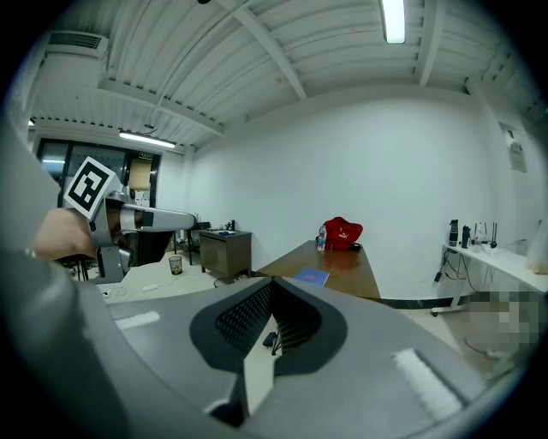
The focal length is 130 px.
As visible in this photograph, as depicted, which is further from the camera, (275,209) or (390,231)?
(275,209)

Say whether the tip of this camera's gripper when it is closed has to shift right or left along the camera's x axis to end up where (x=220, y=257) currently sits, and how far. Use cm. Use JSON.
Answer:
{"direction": "left", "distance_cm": 73.7}

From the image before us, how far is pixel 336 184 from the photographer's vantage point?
4.328ft

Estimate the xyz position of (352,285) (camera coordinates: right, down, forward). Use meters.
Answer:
(0.346, 0.311, 0.486)

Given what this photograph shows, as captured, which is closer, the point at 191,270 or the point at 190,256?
the point at 191,270

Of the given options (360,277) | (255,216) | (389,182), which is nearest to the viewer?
(360,277)

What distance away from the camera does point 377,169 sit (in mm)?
1085

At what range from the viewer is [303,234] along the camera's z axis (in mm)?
1522

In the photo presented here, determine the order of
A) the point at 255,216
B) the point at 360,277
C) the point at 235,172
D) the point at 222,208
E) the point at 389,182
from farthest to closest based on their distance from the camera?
the point at 222,208 → the point at 235,172 → the point at 255,216 → the point at 389,182 → the point at 360,277

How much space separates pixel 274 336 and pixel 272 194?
1579mm

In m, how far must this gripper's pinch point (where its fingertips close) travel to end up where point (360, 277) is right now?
0.68

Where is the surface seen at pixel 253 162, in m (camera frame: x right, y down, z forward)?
(-0.335, -0.837, 1.921)

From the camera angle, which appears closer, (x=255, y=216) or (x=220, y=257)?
(x=220, y=257)

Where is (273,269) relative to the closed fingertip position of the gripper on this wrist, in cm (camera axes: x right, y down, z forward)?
(0.2, 24.5, 58.5)

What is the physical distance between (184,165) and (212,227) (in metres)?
2.07

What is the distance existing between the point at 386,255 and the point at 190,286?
2446mm

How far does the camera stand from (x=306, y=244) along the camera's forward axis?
128.3 centimetres

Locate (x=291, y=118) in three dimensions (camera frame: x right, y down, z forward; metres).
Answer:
(0.241, -1.378, 1.575)

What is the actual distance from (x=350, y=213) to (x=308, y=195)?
1.688ft

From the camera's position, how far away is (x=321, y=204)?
1408 mm

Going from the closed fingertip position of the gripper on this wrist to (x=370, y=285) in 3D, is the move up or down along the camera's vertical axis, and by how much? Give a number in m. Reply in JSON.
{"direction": "down", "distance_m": 0.259}

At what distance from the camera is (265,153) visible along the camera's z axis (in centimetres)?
180.6

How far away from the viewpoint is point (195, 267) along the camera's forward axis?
7.089 feet

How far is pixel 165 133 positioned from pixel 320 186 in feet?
11.97

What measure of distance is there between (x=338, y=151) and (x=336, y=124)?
35.9cm

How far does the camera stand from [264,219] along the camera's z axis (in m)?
1.82

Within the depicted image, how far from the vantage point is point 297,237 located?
156.2 centimetres
